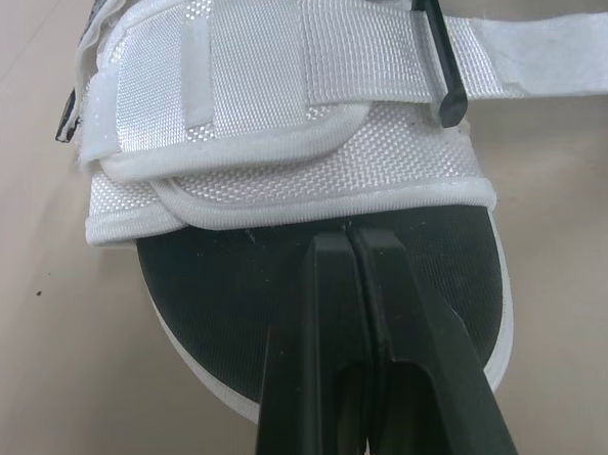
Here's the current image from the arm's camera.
Please compare pixel column 160, row 89 and pixel column 68, row 190 and say which is nearer to the camera.
(A) pixel column 68, row 190
(B) pixel column 160, row 89
Answer: (B)
Distance of pixel column 160, row 89 relative to pixel column 136, row 191?
(A) 0.027 m
(B) 0.014 m
(C) 0.007 m
Answer: (A)
At what distance from the camera does pixel column 40, row 294 appear?
(A) 0.217 m
(B) 0.138 m
(C) 0.088 m
Answer: (B)
How far from the camera would you say pixel column 339, row 39 is?
(A) 0.057 m
(B) 0.146 m
(C) 0.036 m
(D) 0.091 m
Answer: (D)
Not the pixel distance, the real one: how far is pixel column 40, row 294 from pixel column 68, row 190?
(A) 0.050 m
(B) 0.030 m
(C) 0.019 m
(D) 0.011 m
Answer: (A)
what is distance of pixel column 287, row 262 to the camera
(A) 0.188 m
(B) 0.264 m
(C) 0.134 m
(D) 0.096 m
Answer: (D)
For the log: distance between pixel column 339, row 39 and pixel column 287, row 262?
(A) 0.053 m
(B) 0.115 m
Answer: (A)
